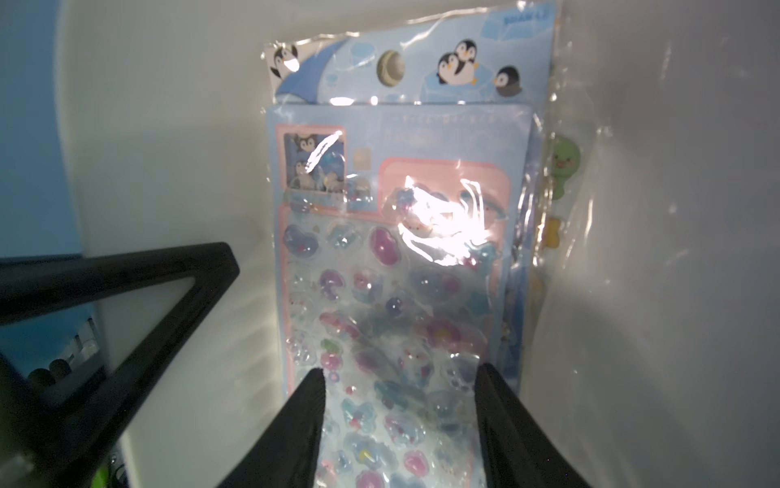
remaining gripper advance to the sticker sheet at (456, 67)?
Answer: 2.6 centimeters
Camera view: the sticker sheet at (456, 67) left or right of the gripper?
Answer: Right
